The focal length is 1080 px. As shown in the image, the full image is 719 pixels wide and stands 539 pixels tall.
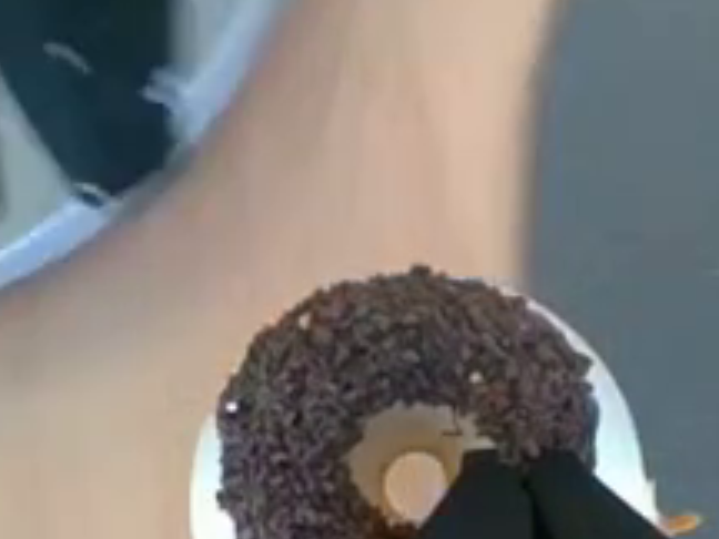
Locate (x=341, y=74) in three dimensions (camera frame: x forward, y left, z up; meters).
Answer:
(0.231, 0.003, 0.040)

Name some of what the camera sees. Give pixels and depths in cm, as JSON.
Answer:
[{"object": "small chocolate-iced donut", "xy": [361, 394], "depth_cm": 11.3}]

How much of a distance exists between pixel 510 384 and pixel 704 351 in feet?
0.27

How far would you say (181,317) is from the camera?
0.22m

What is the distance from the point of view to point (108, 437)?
0.693 feet

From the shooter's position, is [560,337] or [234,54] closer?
[560,337]

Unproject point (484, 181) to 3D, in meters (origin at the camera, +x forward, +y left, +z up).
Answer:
(0.209, -0.024, 0.017)

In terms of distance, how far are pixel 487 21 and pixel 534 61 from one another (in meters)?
0.01

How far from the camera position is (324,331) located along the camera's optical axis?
0.381 feet

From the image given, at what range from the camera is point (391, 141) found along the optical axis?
0.721ft

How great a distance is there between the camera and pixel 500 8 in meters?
0.23

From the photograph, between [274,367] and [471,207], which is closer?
[274,367]

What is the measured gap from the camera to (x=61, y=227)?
215mm

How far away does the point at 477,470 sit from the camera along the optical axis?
9.7cm

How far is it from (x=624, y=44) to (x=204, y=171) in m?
0.09

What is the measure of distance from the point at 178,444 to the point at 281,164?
61mm

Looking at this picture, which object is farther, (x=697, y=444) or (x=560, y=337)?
(x=697, y=444)

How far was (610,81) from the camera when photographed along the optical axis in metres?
0.21
